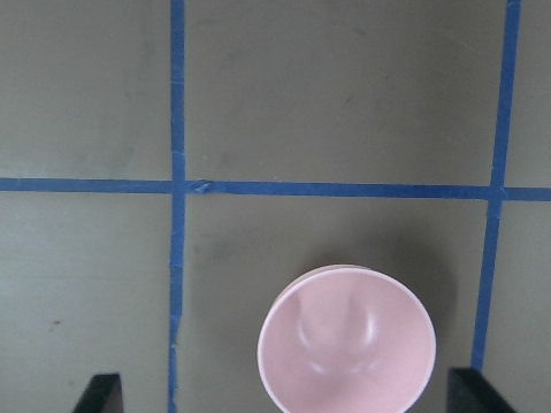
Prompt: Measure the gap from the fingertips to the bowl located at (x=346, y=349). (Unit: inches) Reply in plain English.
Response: About 10.2 inches from the bowl located at (x=346, y=349).

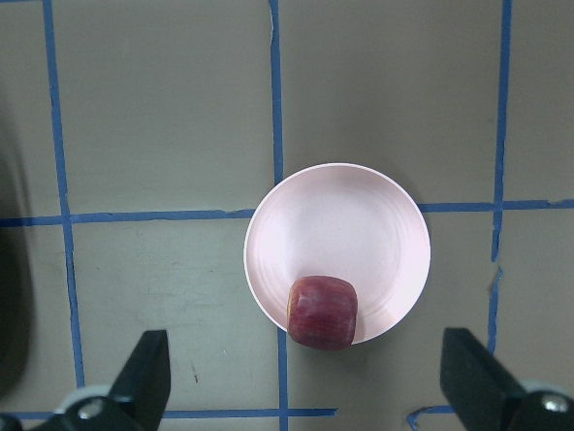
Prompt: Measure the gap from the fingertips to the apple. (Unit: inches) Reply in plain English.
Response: About 11.2 inches from the apple.

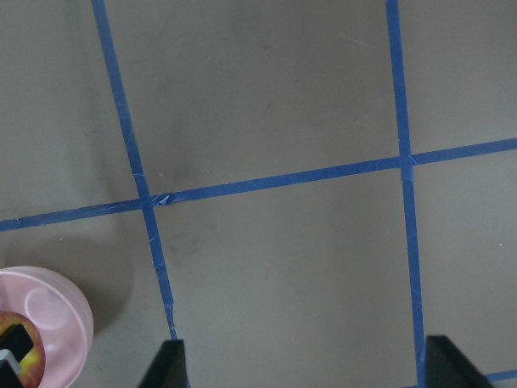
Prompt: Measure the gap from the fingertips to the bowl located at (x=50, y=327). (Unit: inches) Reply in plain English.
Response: About 12.5 inches from the bowl located at (x=50, y=327).

